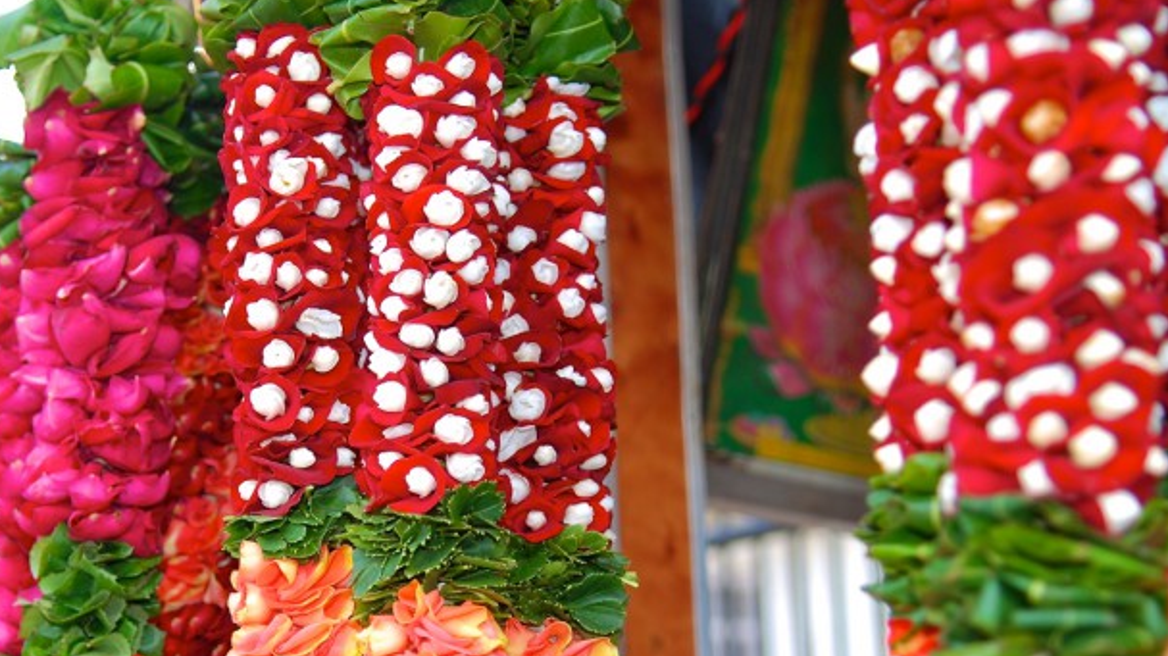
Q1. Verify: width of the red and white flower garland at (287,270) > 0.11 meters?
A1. no

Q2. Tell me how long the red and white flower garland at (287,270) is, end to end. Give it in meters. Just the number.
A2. 0.208

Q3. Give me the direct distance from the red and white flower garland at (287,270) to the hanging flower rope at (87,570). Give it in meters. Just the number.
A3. 0.181

